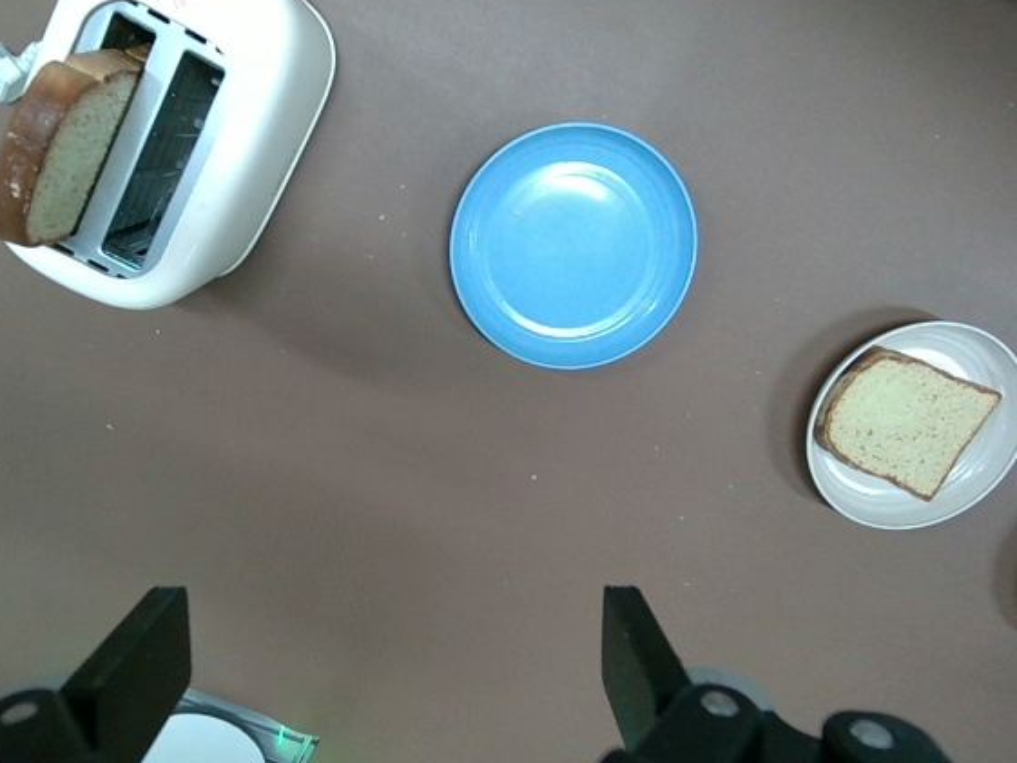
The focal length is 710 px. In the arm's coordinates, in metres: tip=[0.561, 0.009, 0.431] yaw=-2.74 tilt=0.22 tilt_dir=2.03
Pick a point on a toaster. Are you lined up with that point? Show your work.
Toaster: at (229, 100)
Going straight down, the gripper lands at: (422, 253)
Error right in the image ~ -0.104 m
Error up in the image ~ 0.119 m
Image right, in the arm's axes = (cos(yaw), sin(yaw)) = (cos(-2.74), sin(-2.74)) = (-0.920, -0.391)
Image up, in the arm's axes = (-sin(yaw), cos(yaw)) = (0.391, -0.920)
Move = error right * image right + error up * image up = -0.104 * (-0.920, -0.391) + 0.119 * (0.391, -0.920) = (0.142, -0.069) m
Goal = tip + move = (0.561, 0.009) + (0.142, -0.069) = (0.703, -0.060) m
Length of the move = sqrt(0.142**2 + (-0.069)**2) = 0.158 m
Lined up (within 0.02 m)? 0.158 >= 0.02, so no
